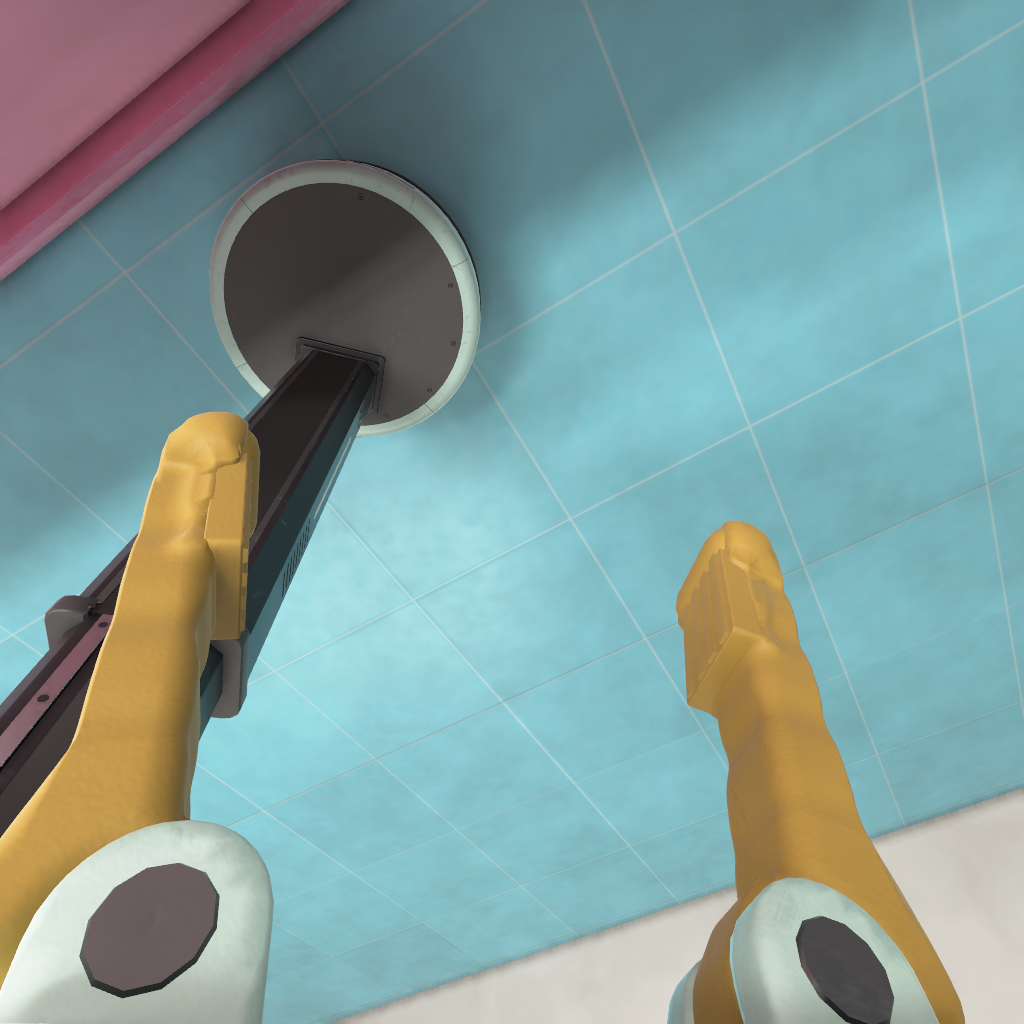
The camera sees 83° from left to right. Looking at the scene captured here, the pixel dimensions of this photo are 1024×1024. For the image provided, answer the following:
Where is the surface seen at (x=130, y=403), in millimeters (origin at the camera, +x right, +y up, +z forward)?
(-772, 220, 1170)

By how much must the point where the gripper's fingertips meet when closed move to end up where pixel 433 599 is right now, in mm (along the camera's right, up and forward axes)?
(-194, -220, 1332)

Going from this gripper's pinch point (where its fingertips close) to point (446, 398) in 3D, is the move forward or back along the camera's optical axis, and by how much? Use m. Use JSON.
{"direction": "forward", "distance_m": 0.864}

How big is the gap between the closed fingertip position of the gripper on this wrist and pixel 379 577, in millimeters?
1337

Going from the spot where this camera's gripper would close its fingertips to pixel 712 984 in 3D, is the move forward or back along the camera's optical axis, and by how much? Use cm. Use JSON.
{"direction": "back", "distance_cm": 7.2}

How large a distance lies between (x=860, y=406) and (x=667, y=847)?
5.555ft

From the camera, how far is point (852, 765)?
6.306 feet

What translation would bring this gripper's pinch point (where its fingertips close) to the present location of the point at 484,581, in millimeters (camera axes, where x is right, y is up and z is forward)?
(-63, -172, 1313)

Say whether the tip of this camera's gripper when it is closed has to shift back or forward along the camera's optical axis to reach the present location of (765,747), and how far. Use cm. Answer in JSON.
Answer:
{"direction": "back", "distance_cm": 4.8}

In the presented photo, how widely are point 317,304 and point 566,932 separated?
259.5 centimetres

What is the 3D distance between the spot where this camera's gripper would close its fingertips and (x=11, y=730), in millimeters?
322

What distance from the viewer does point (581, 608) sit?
151.1 centimetres

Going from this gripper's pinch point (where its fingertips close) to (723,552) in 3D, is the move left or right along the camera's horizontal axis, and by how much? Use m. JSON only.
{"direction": "right", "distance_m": 0.053}

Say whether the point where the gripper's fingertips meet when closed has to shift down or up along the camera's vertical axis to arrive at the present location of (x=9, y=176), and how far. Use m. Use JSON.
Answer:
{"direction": "up", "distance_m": 0.417}

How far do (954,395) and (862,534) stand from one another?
0.370m

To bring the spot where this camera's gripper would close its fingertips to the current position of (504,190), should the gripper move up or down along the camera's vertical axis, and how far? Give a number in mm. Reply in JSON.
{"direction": "up", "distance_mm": 568}

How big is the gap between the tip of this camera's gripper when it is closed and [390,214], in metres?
0.854

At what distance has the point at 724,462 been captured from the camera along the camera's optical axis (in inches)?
51.82

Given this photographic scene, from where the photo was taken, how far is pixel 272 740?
1.699 m

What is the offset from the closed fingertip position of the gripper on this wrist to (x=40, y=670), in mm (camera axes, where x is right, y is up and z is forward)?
(-269, -90, 200)
